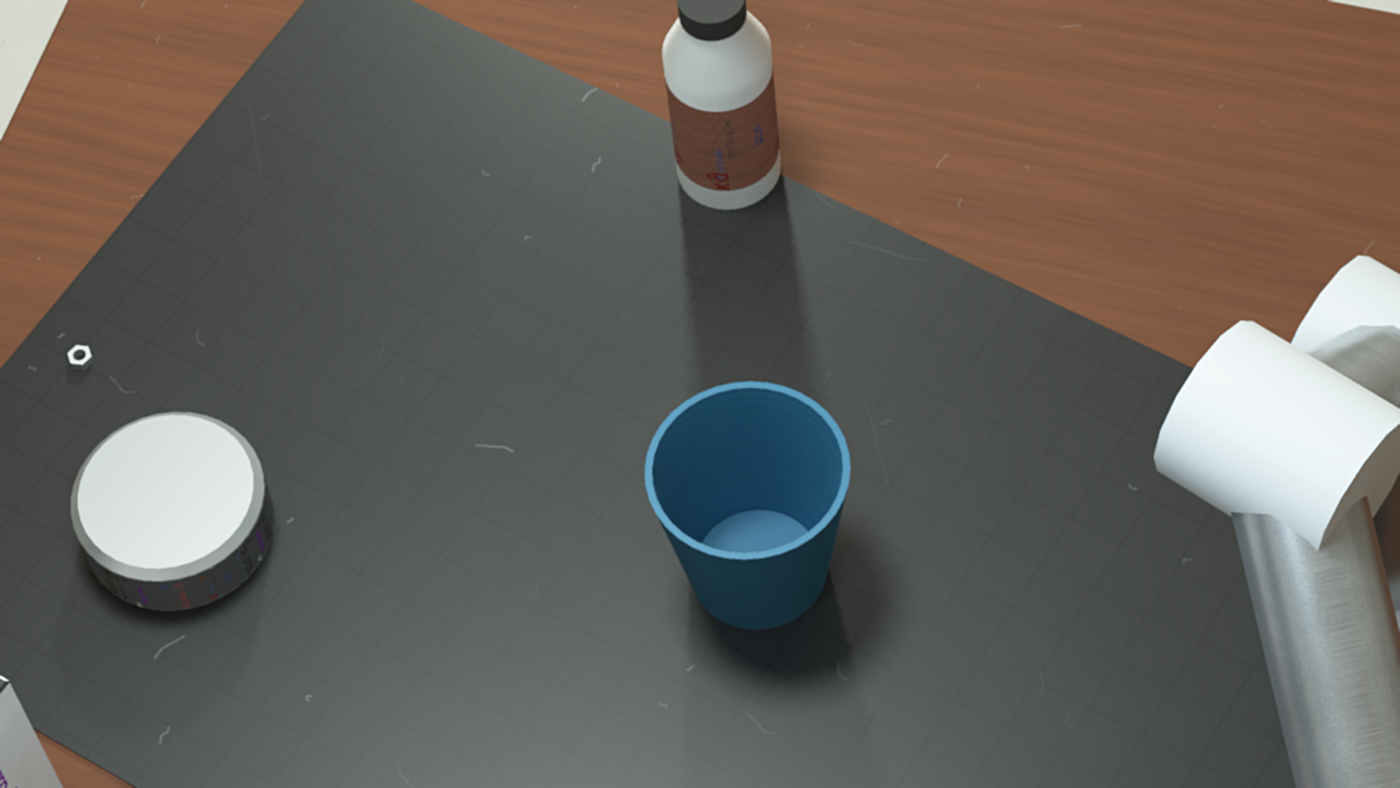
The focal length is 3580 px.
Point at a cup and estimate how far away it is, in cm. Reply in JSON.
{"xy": [750, 498], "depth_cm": 156.1}
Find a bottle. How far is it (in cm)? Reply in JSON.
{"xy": [722, 103], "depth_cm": 158.7}
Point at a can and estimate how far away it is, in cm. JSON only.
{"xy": [173, 511], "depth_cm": 155.1}
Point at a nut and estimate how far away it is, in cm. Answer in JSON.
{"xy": [77, 353], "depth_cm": 163.7}
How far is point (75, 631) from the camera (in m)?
1.563
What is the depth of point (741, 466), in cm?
154.4
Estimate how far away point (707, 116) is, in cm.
159.6
